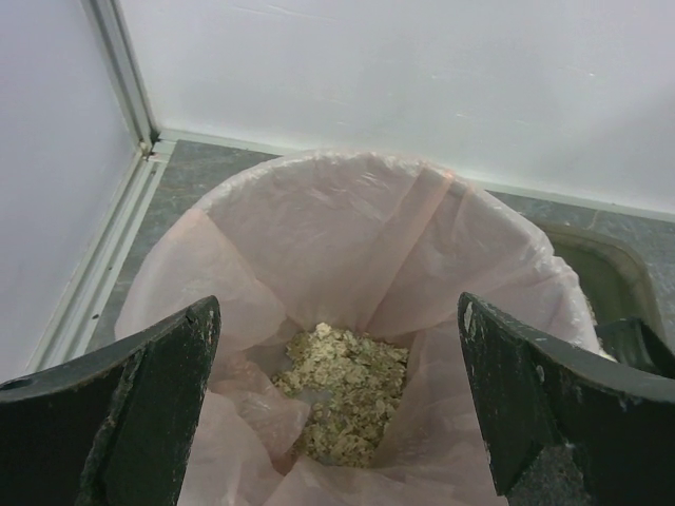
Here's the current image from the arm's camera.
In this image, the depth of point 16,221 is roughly 421 mm.
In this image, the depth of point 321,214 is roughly 314 mm.
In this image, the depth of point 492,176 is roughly 679 mm.
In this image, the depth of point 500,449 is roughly 110 mm.
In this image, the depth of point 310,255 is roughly 352 mm.
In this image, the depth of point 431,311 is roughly 354 mm.
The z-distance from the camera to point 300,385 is 443 mm.
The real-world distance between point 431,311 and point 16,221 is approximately 426 mm.
